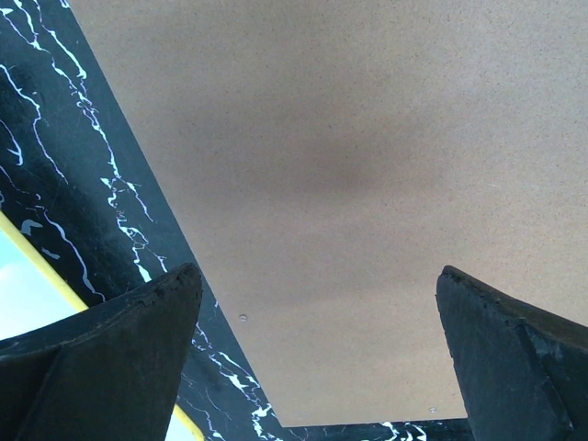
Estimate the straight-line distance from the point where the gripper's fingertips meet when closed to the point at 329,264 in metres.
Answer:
0.08

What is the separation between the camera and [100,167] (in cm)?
21.5

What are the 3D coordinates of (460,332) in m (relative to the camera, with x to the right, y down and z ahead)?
(0.053, 0.035, 0.121)

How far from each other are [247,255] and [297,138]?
0.253 ft

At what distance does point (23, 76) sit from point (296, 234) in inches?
5.92

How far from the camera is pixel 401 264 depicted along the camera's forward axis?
0.22 m

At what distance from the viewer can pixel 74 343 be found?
0.260 feet

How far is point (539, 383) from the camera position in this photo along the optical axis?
7.5 centimetres

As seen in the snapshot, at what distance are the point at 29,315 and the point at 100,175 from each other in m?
0.09

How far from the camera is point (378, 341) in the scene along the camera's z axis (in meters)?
0.25

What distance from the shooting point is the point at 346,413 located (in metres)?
0.29

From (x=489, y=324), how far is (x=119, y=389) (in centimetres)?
9.1

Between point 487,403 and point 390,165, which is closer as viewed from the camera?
point 487,403

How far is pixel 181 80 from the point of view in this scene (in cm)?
18.4

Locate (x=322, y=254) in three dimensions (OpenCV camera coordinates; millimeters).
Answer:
(16, 19, 222)

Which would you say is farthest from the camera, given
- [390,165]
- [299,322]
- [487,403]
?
[299,322]

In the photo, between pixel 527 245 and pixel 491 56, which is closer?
pixel 491 56

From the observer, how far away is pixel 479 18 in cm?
15.0

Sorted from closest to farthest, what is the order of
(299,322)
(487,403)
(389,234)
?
(487,403) → (389,234) → (299,322)

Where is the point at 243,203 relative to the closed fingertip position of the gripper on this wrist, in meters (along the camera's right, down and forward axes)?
(-0.035, -0.028, 0.063)

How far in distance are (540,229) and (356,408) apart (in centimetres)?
18.4

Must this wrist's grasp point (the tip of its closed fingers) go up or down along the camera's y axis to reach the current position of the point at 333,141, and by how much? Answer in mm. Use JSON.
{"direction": "up", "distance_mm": 56}

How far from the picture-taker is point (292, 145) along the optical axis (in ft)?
0.63

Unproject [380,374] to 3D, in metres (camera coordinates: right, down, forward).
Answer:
(0.060, 0.105, 0.266)

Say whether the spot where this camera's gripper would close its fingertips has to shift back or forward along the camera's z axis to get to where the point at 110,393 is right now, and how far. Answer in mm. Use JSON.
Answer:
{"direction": "back", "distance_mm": 60}

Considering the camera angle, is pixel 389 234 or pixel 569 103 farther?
pixel 389 234

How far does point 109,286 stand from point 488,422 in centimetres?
23.3
